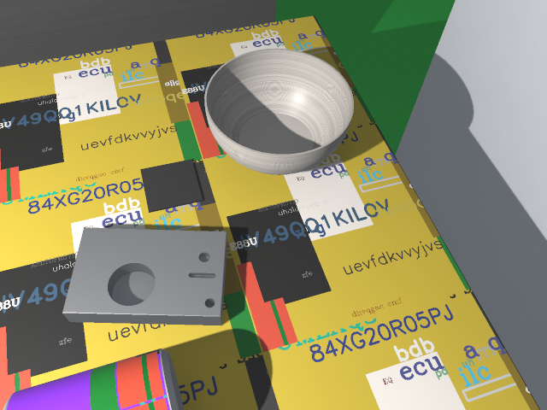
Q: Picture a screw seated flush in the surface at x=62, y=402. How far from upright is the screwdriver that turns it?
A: 16°.
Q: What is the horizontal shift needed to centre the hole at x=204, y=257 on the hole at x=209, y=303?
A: 0.04 m.
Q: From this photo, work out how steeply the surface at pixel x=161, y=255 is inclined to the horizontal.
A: 0°.
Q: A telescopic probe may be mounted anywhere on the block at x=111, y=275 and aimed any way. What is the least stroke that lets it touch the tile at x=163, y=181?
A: 0.03 m.
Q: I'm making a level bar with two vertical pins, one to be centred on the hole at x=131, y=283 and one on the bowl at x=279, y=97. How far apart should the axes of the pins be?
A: 0.22 m.
